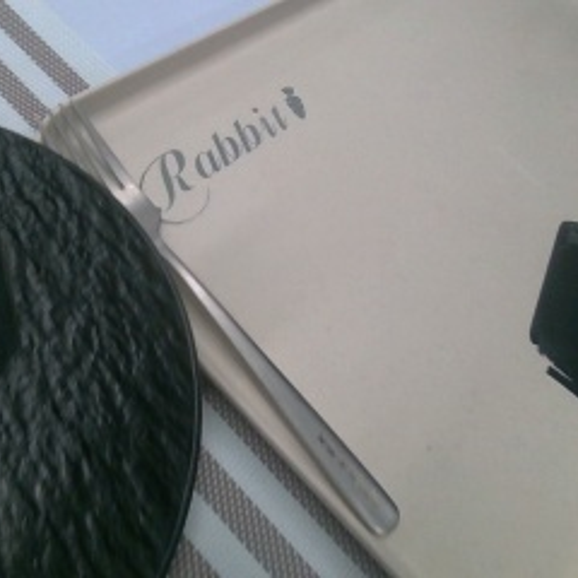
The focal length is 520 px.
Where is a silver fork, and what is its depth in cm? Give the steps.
Position in the image: (73, 138)
Endpoints: (54, 116), (396, 524)
Size in pixels = sqrt((396 - 54)^2 + (524 - 116)^2) = 532 px
Physical size: about 19.2 cm
Distance from the camera = focal length * physical size / size in pixels = 520 * 19.2 / 532 = 18.8 cm
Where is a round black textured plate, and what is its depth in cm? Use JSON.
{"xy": [59, 499], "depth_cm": 14.3}
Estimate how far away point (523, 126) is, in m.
0.279
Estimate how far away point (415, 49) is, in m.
0.287
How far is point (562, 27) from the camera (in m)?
0.331
